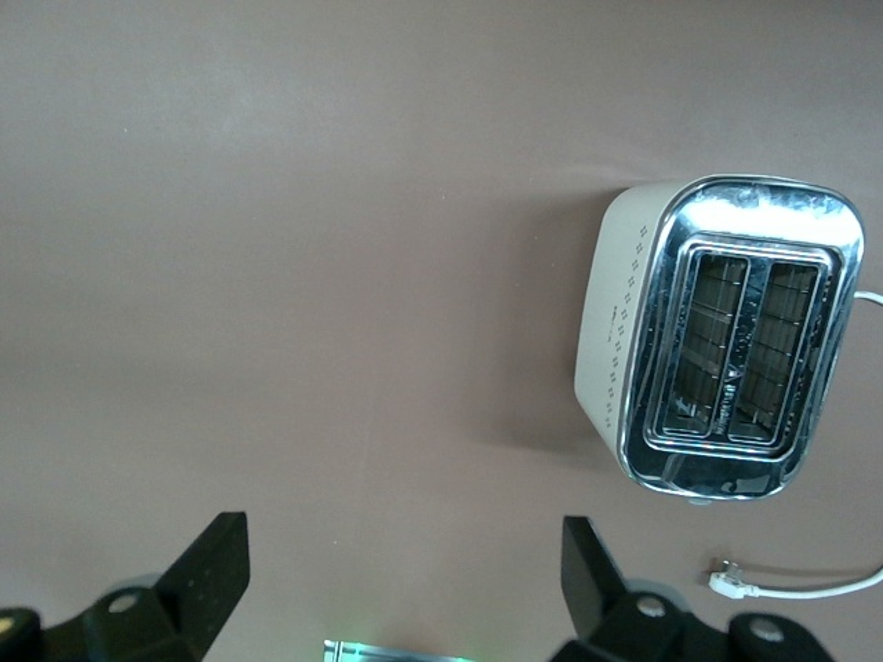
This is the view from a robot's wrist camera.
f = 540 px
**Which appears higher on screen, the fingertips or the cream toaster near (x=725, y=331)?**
The cream toaster near (x=725, y=331) is higher in the picture.

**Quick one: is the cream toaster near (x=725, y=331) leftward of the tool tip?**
no

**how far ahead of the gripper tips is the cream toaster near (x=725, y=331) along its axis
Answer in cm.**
Around 25.0 centimeters forward.

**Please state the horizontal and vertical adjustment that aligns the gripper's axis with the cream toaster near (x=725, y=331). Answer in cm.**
The gripper should go 23.0 centimeters right and 3.2 centimeters up.

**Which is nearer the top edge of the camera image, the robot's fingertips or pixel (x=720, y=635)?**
The robot's fingertips are closer to the top edge than pixel (x=720, y=635).

